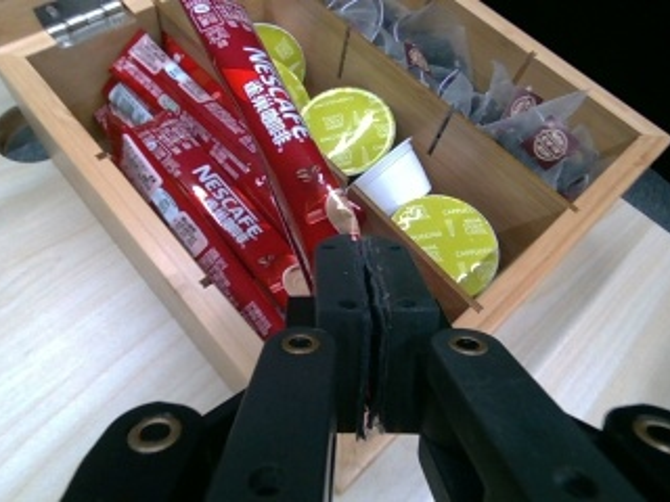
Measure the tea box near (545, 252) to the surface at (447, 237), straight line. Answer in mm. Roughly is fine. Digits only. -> 45
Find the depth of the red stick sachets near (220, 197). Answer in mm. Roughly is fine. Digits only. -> 181
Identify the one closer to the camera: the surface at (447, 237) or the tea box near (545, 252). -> tea box near (545, 252)
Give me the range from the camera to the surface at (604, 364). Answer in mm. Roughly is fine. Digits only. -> 251
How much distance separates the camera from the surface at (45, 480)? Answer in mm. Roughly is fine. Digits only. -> 184
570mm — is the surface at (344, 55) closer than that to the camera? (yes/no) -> Yes.
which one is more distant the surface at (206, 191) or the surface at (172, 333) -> surface at (172, 333)
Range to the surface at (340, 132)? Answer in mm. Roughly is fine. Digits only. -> 240
